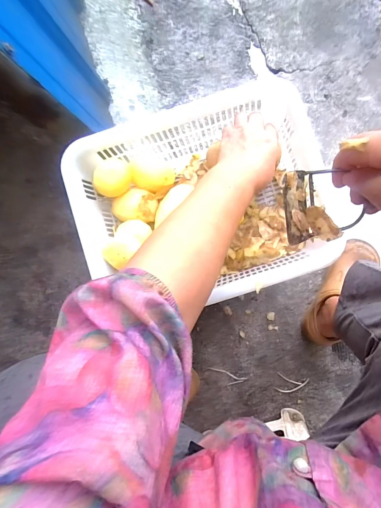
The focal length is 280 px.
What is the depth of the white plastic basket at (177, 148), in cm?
43.4
